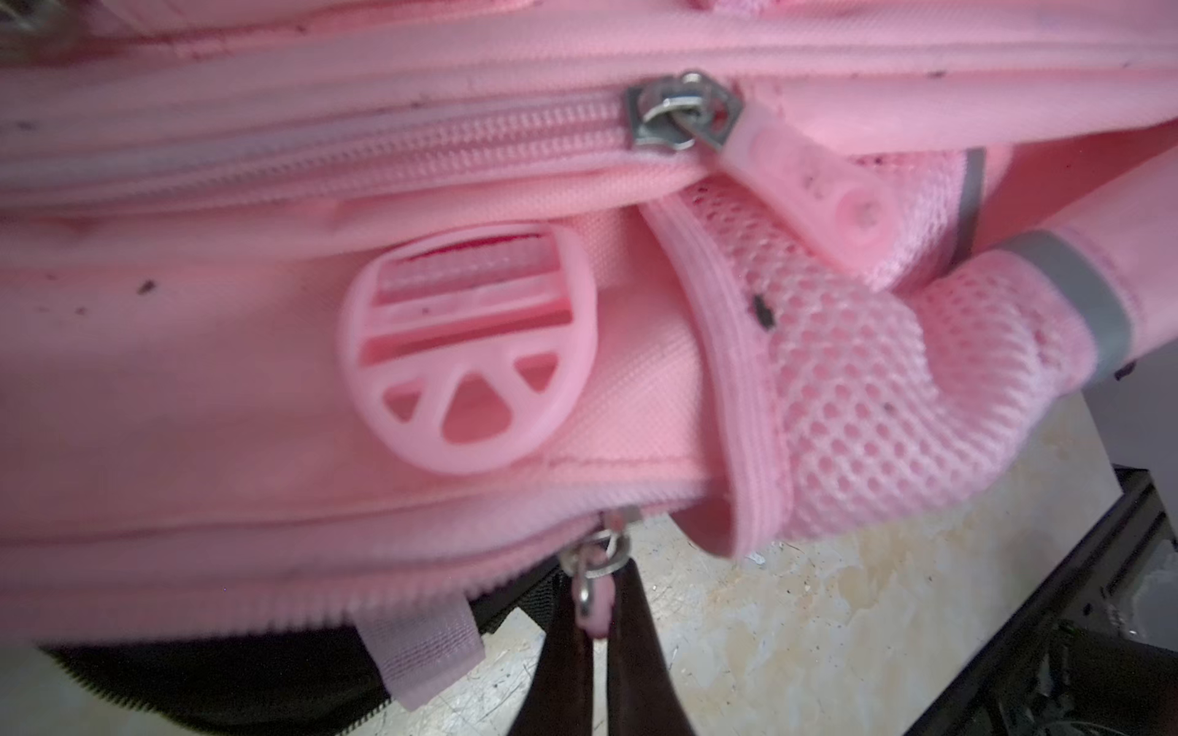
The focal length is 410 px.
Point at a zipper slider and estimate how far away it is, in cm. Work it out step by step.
Location: (836, 203)
Endpoints: (636, 87), (892, 243)
Span in pixels = sqrt((892 - 636)^2 + (243 - 87)^2) = 300 px
Actual span: about 4.8 cm
Depth = focal length * actual span / span in pixels = 410 * 4.8 / 300 = 6.6 cm
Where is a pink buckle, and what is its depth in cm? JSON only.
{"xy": [468, 325], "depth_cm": 6.6}
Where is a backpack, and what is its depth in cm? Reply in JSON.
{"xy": [460, 282], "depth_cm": 6.8}
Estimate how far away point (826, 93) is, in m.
0.071
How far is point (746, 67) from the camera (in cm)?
6.8
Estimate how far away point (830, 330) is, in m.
0.063
